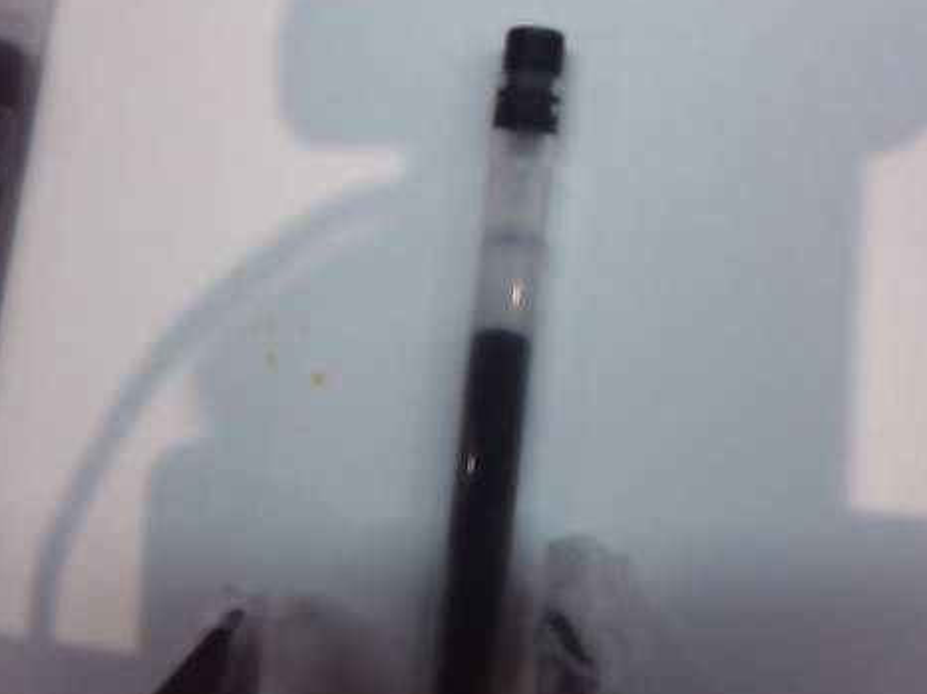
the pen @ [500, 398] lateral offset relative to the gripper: right 11 millimeters
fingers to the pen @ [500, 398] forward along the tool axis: 23 millimeters
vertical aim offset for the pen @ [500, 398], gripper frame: up 12 millimeters
